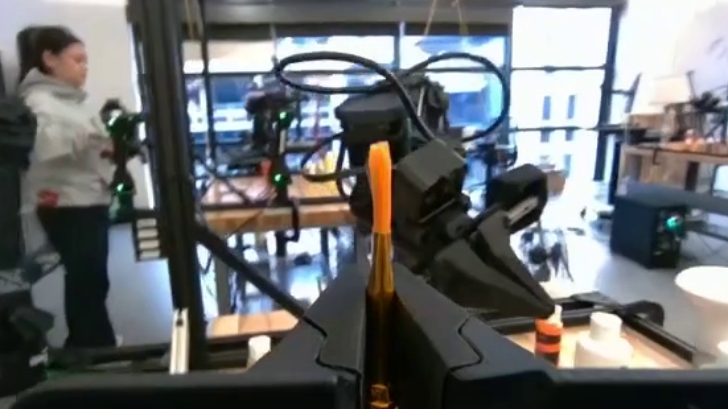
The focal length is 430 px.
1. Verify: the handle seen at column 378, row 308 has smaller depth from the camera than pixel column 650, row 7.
yes
